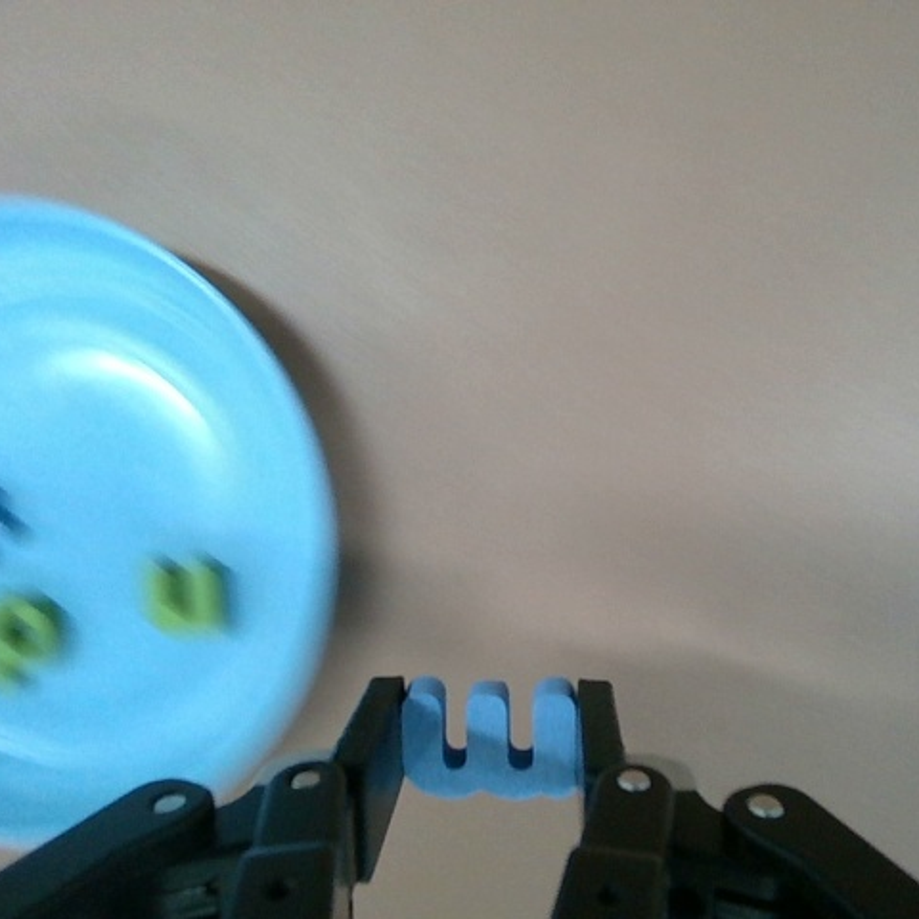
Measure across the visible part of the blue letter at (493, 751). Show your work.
Real span: about 2.3 cm
Edge pixels: (493, 682), (493, 795)
Apparent span = 795 - 682 = 113 px
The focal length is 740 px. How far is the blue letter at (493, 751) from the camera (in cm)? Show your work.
Depth = focal length * real span / apparent span = 740 * 2.3 / 113 = 15.1 cm
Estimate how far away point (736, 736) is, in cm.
24.1
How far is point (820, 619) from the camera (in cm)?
23.7
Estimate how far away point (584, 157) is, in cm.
23.2
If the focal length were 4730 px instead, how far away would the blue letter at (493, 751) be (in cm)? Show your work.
Depth = focal length * real span / apparent span = 4730 * 2.3 / 113 = 96.3 cm
